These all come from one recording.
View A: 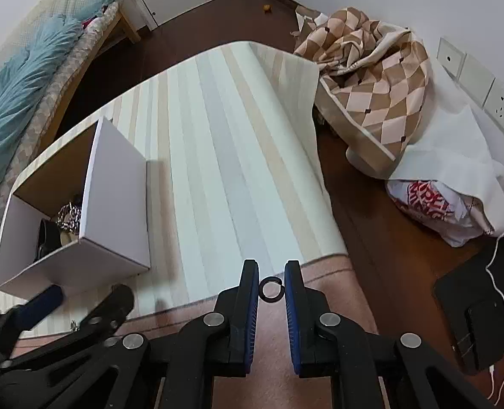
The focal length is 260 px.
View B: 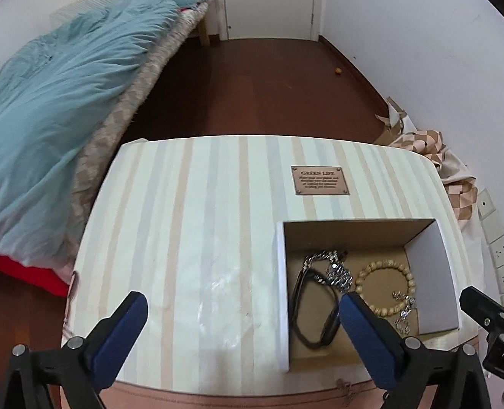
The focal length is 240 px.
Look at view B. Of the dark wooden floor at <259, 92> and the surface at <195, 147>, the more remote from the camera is the dark wooden floor at <259, 92>.
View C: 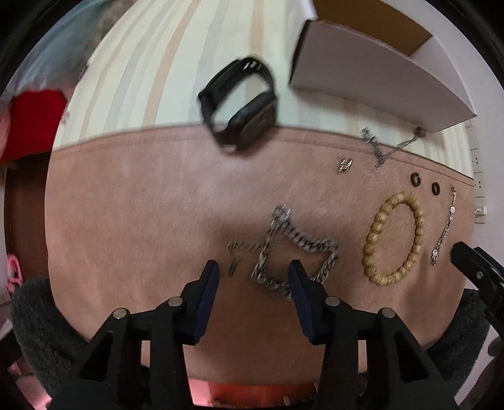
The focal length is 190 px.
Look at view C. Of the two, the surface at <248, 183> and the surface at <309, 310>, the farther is the surface at <248, 183>.
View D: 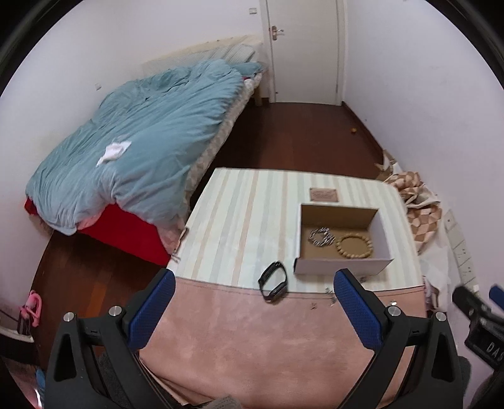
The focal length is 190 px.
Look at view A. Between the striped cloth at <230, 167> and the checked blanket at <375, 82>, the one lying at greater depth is the checked blanket.
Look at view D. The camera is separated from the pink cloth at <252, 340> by 28 centimetres.
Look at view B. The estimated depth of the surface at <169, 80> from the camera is 138 centimetres.
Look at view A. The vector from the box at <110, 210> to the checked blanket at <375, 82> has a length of 61 centimetres.
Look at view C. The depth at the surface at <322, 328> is 6 centimetres.
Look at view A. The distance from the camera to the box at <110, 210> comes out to 17 centimetres.
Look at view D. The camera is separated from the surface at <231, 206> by 48 centimetres.
